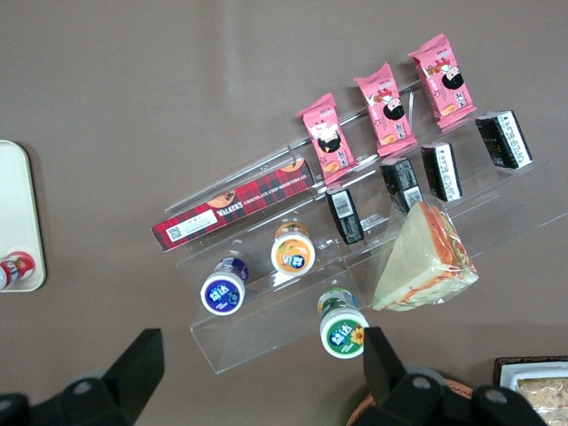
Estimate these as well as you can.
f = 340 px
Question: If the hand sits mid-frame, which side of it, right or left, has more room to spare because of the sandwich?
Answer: left

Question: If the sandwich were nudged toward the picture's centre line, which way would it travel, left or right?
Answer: left

